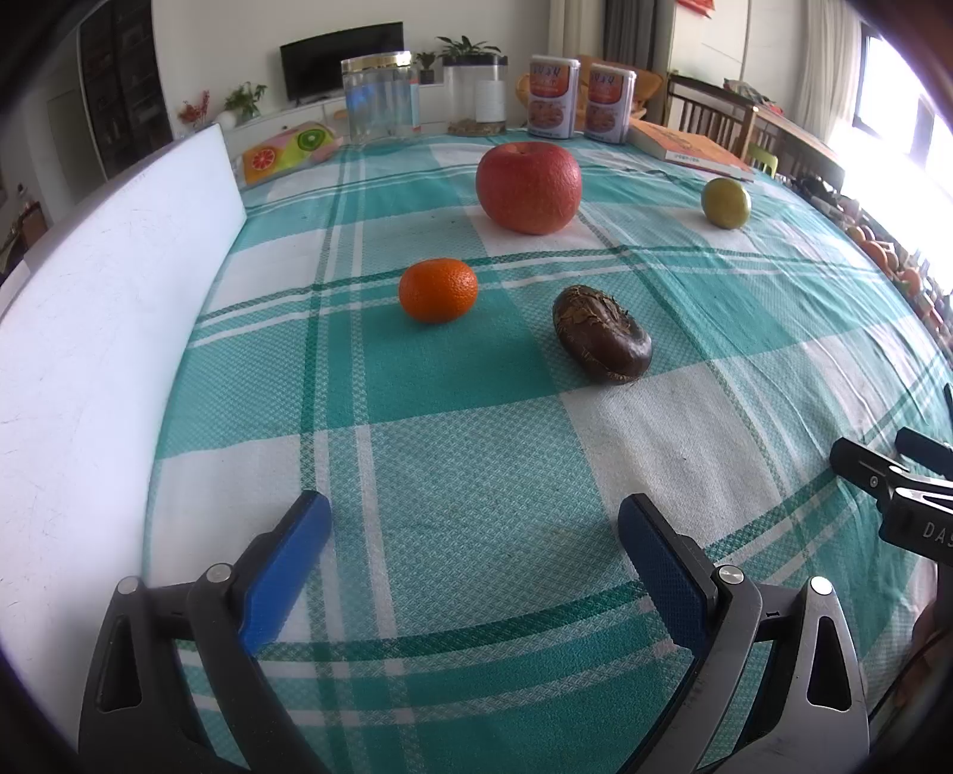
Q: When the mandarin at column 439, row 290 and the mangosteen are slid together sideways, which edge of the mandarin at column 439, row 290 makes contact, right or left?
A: right
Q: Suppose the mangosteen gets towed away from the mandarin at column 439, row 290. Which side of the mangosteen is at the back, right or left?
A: left
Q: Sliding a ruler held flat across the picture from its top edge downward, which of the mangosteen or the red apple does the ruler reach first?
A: the red apple
